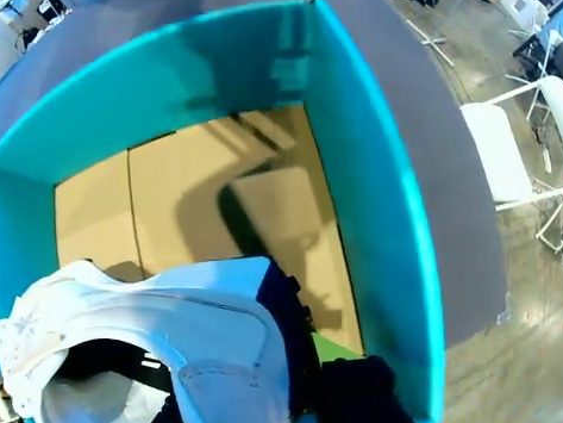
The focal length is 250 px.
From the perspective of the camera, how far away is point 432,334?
101 mm

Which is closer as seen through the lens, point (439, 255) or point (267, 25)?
point (267, 25)

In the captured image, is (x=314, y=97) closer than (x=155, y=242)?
Yes

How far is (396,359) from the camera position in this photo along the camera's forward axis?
14.3 cm

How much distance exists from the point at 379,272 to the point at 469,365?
146.4 centimetres

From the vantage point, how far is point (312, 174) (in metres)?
0.253

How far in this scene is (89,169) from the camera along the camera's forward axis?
25.6 centimetres

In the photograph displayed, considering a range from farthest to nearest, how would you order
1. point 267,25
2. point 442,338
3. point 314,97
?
point 314,97, point 267,25, point 442,338

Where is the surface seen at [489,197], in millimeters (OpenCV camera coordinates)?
(288, -30, 261)

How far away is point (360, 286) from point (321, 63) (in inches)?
7.57

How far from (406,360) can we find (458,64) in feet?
6.601

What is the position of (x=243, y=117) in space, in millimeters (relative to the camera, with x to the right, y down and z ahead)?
(-42, -105, 265)

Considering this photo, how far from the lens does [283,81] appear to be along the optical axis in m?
0.226

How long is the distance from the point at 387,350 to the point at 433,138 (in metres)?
0.256

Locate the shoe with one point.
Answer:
(177, 353)

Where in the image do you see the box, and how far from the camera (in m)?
[368,186], 0.155 m

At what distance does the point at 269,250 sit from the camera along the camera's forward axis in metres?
0.240

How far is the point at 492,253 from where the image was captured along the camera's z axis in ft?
0.812

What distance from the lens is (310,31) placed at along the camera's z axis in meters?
0.162
